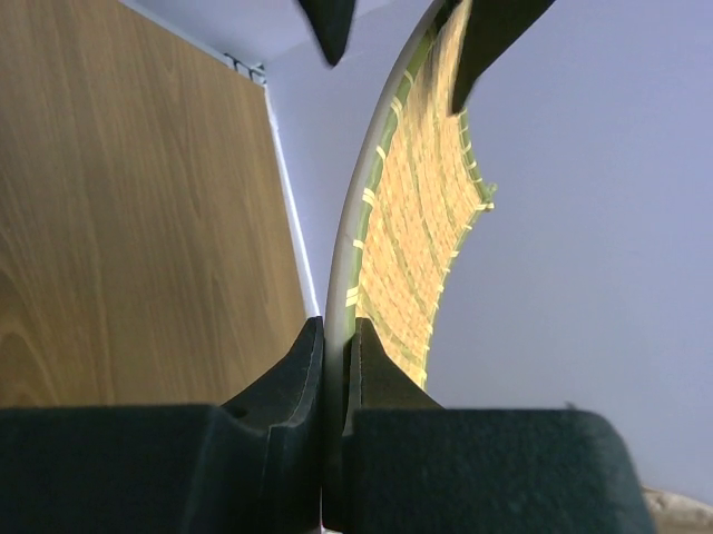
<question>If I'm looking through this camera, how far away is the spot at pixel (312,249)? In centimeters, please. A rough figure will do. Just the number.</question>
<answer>56</answer>
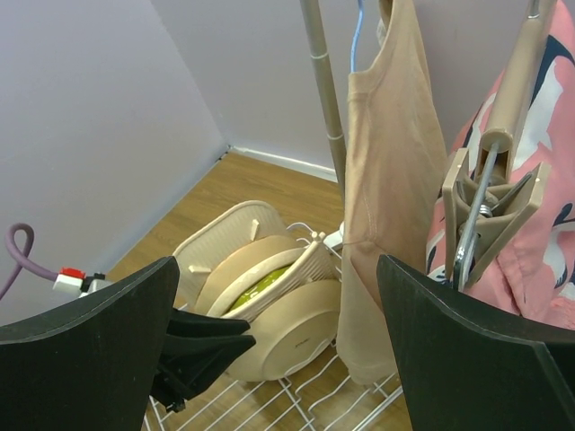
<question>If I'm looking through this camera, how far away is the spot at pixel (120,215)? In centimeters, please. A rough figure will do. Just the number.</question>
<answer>88</answer>
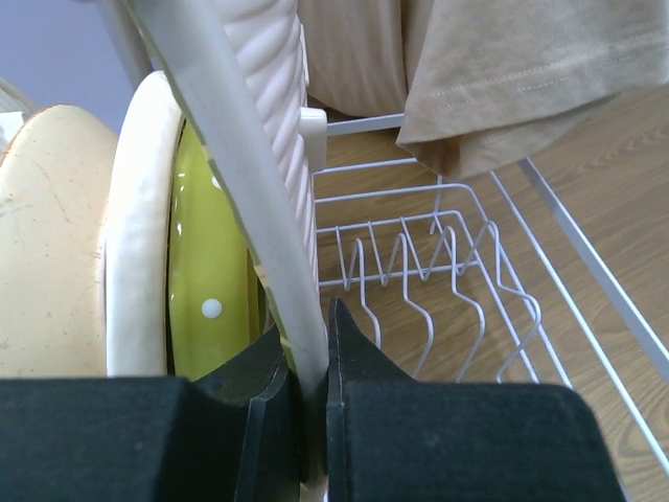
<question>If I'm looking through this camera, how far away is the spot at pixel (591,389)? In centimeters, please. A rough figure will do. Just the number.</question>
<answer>28</answer>
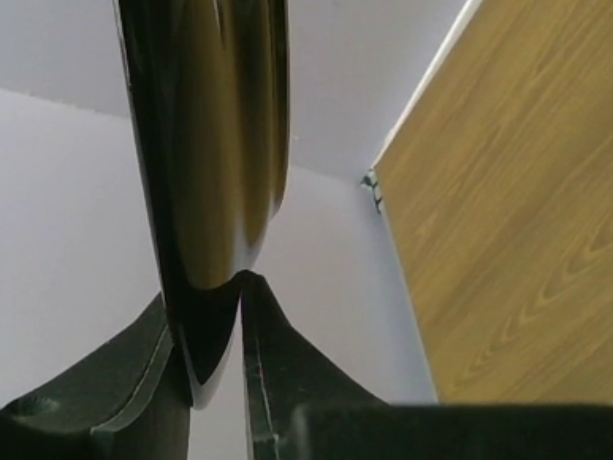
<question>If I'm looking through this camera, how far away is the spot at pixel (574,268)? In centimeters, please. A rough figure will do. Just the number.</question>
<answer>45</answer>
